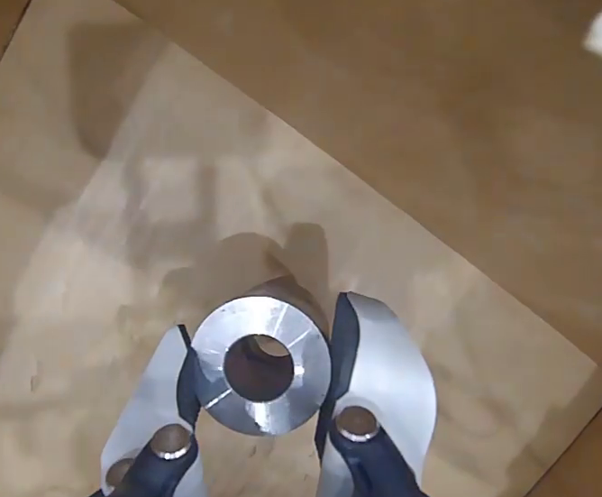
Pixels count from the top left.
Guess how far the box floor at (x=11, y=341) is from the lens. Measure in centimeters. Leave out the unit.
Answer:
16.8
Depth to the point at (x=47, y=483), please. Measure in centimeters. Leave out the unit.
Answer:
17.6
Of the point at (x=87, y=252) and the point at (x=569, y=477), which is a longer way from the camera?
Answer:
point at (x=569, y=477)
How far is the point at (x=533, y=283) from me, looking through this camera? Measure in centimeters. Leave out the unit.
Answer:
15.7
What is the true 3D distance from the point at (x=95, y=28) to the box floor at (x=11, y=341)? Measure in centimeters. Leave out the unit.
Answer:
12.5
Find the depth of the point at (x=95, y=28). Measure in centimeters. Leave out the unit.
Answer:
16.0
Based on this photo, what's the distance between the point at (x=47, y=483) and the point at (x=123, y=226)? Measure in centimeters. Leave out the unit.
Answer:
12.1
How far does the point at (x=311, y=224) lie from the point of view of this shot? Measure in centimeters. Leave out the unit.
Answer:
17.8
